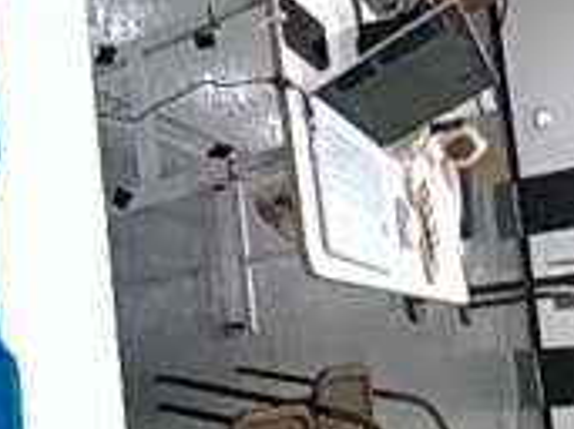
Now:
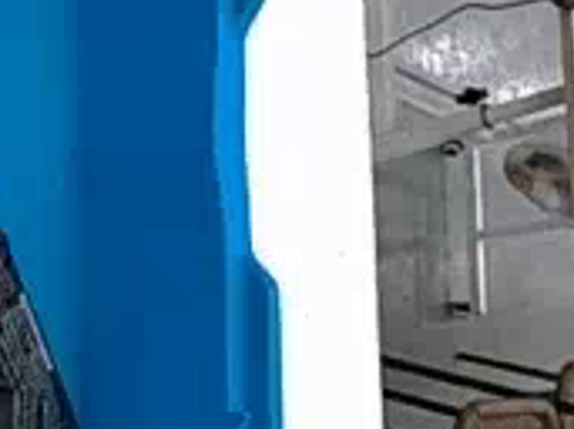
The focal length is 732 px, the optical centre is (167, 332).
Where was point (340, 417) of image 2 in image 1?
out of view
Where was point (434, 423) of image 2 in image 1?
out of view
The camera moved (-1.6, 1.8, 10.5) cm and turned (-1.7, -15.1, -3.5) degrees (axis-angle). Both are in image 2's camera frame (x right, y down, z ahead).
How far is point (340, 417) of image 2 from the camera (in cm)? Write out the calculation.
Match in image 1: out of view, so can't triangulate
Estimated depth ≈ 35.6 cm
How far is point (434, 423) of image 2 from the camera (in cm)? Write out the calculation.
Match in image 1: out of view, so can't triangulate
Estimated depth ≈ 186.7 cm
